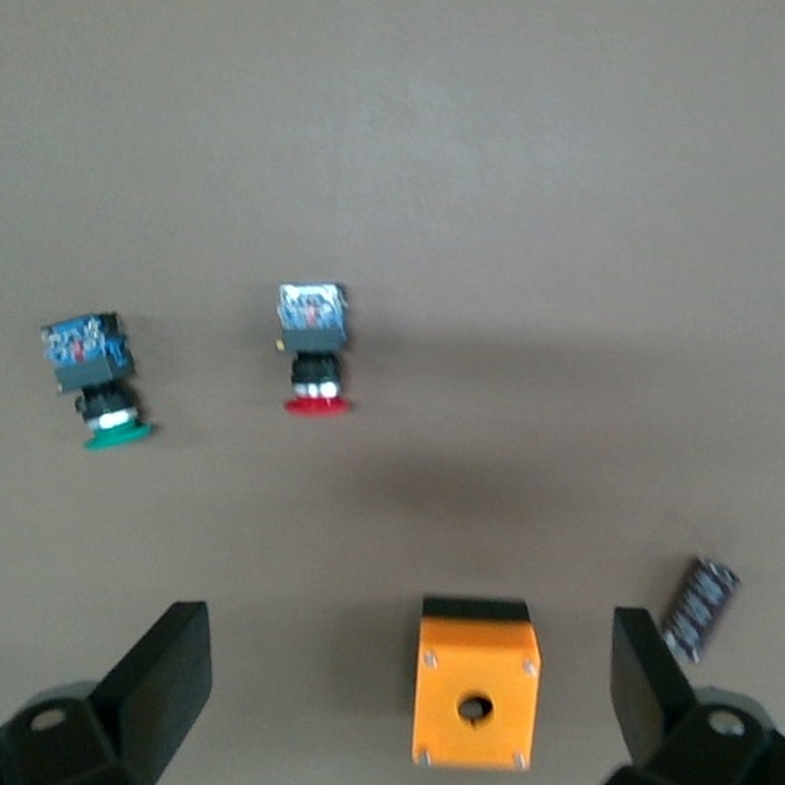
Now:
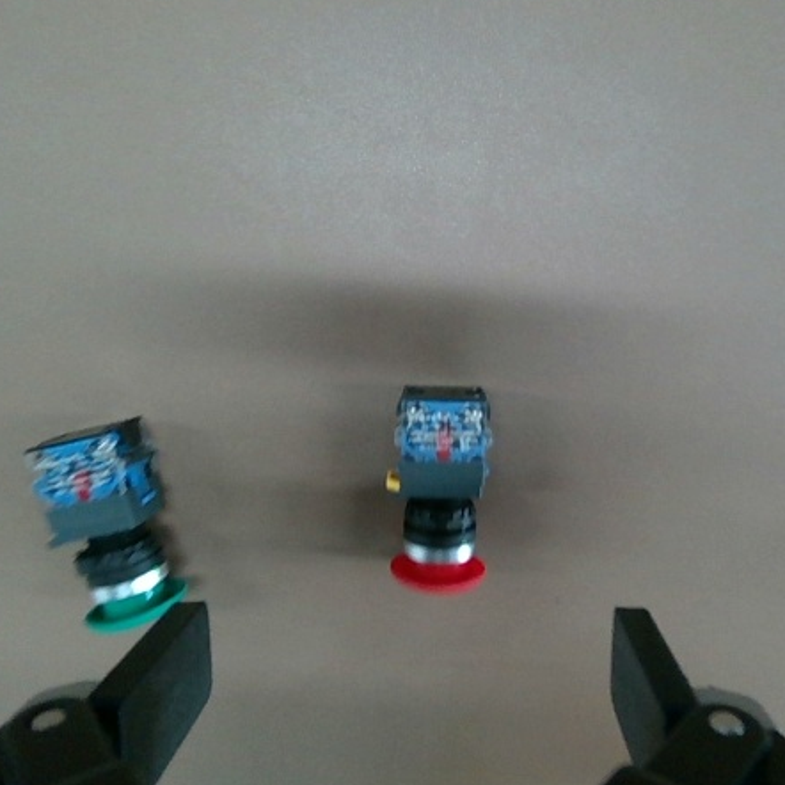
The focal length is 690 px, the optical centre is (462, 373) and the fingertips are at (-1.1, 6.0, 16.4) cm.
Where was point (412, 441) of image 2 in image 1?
[290, 314]
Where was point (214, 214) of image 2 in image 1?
[157, 171]
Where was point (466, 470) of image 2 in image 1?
[327, 333]
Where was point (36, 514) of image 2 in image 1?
[48, 369]
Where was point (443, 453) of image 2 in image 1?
[310, 321]
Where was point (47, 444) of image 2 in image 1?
[54, 324]
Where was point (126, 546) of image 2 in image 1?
[108, 391]
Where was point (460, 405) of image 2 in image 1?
[321, 289]
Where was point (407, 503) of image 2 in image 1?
[293, 359]
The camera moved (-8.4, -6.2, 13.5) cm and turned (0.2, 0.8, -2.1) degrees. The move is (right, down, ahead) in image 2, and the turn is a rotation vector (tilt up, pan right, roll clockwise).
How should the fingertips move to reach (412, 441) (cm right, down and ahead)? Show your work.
Match in image 1: (290, 314)
Lens distortion: small
Corrected for the turn = (290, 314) rotated by (-0.2, -0.8, 2.1) degrees = (282, 310)
Shift in y = 310 - 441 = -131 px
Pixels from centre = 310 - 373 = -63 px
Depth = (focal length · move down - pixels from centre · move ahead) / shift = (690 · (-6.2) - (-63) · 13.5) / (-131) = (-4278 - (-850.5)) / (-131) = -3427.5 / (-131) = 26.2 cm
Right of the camera = (x - centre x) · depth / focal length = (412 - 462) · 26.2 / 690 = -1.9 cm
Down from the camera = (y - centre y) · depth / focal length = (441 - 373) · 26.2 / 690 = 2.6 cm
From the fingertips = (right, down, depth) - fingertips = (-1.9, 2.6, 26.2) - (-1.1, 6.0, 16.4) = (-0.8, -3.4, 9.8) cm
Between the fingers? no
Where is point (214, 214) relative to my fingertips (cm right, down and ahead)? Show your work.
Match in image 1: (157, 171)
Lens distortion: small
Corrected for the turn = (157, 171) rotated by (-0.2, -0.8, 2.1) degrees = (153, 161)
Shift in x = 153 - 214 = -61 px
Pixels from centre = 153 - 462 = -309 px
Depth = (focal length · move right - pixels from centre · move ahead) / shift = (690 · (-8.4) - (-309) · 13.5) / (-61) = (-5796 - (-4171.5)) / (-61) = -1624.5 / (-61) = 26.6 cm
Right of the camera = (x - centre x) · depth / focal length = (214 - 462) · 26.6 / 690 = -9.6 cm
Down from the camera = (y - centre y) · depth / focal length = (214 - 373) · 26.6 / 690 = -6.1 cm
From the fingertips = (right, down, depth) - fingertips = (-9.6, -6.1, 26.6) - (-1.1, 6.0, 16.4) = (-8.5, -12.1, 10.2) cm
Between the fingers? no
